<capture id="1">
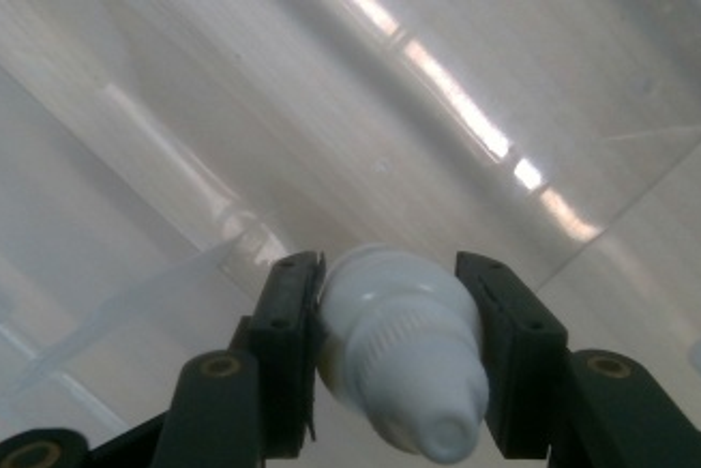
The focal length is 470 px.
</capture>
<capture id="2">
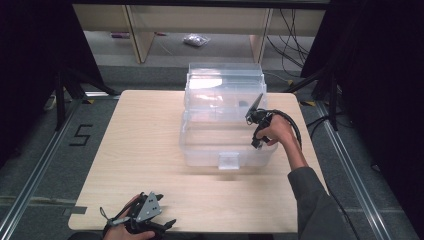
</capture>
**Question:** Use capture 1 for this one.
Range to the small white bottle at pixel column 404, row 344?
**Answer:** About 71 mm.

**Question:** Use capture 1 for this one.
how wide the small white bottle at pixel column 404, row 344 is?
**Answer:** About 28 mm.

